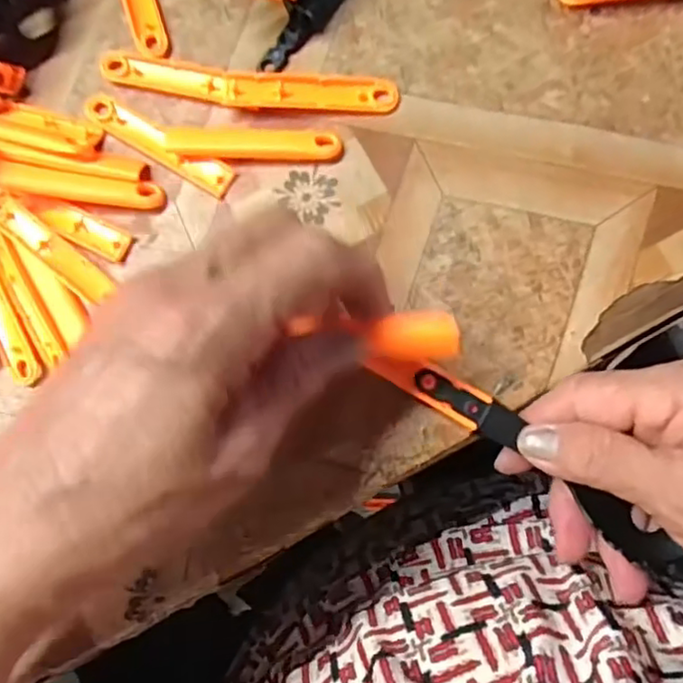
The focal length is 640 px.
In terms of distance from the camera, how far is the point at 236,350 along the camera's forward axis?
0.175 m

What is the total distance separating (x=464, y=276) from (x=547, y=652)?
5.76 inches

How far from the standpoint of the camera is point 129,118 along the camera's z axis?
0.952ft

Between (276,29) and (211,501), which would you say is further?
(276,29)

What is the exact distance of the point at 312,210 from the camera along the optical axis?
0.278 meters

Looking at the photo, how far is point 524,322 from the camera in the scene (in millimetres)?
265

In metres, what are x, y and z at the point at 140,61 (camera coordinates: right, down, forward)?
(-0.092, -0.128, 0.292)

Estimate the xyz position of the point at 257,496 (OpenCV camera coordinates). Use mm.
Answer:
(-35, 64, 265)

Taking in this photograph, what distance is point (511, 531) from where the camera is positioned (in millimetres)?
328

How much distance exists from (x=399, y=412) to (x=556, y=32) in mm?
179

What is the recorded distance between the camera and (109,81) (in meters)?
0.293

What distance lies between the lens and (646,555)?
0.793 feet

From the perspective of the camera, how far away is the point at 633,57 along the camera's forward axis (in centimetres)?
27.6

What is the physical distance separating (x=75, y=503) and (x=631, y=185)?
24.2cm

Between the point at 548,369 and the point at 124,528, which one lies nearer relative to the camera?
the point at 124,528

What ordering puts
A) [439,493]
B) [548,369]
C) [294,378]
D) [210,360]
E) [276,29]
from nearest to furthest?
[210,360] → [294,378] → [548,369] → [276,29] → [439,493]

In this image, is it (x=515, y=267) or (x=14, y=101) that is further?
(x=14, y=101)

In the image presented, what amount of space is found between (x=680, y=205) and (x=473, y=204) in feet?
0.279

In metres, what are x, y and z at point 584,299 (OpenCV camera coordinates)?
(0.100, -0.017, 0.264)

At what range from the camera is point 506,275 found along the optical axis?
26.7cm

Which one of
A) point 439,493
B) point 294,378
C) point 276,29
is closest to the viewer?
point 294,378

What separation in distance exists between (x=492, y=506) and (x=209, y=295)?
0.759 ft
